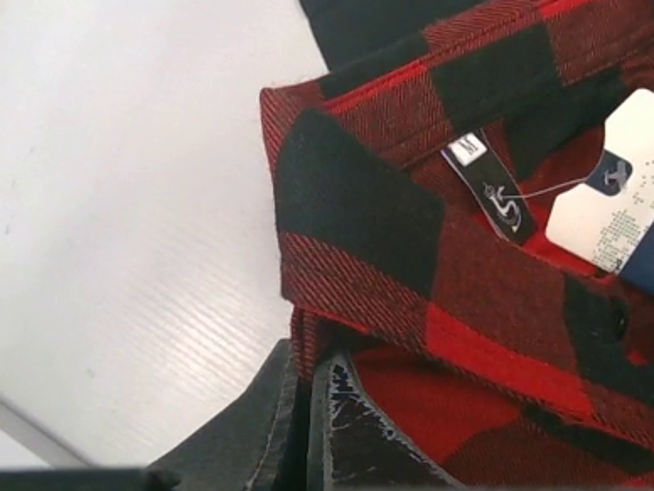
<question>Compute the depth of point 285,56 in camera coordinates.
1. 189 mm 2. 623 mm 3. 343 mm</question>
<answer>3.</answer>
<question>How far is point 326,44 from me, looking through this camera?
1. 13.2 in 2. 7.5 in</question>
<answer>1.</answer>
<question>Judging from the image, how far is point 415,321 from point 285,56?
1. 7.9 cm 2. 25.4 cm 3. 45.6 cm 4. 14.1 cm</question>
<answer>2.</answer>
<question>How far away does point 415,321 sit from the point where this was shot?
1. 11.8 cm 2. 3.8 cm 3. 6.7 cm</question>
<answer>1.</answer>
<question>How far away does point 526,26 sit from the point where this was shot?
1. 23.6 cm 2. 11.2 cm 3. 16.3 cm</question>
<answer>3.</answer>
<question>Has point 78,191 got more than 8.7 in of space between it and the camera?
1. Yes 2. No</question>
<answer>1.</answer>
